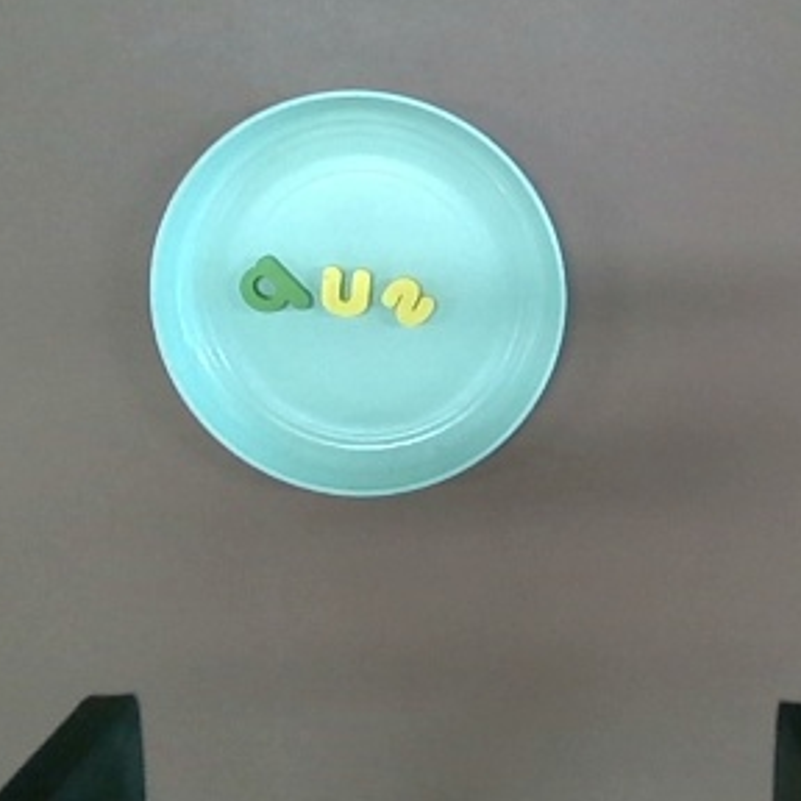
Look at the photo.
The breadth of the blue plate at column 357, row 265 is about eight inches.
